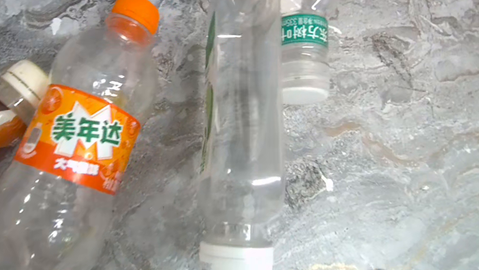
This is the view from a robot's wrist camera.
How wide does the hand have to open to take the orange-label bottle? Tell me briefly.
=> Probably around 5.2 cm.
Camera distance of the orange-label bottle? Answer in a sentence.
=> I'd say 16.2 cm.
